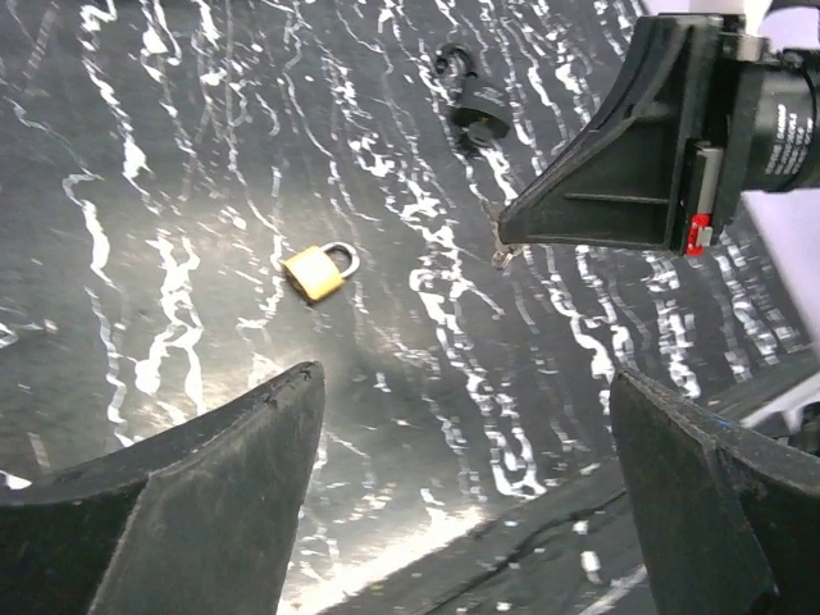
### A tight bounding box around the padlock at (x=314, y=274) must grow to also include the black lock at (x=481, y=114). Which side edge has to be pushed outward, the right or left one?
right

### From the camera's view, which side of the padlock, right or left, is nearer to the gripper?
right

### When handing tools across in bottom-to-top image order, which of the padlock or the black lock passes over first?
the padlock

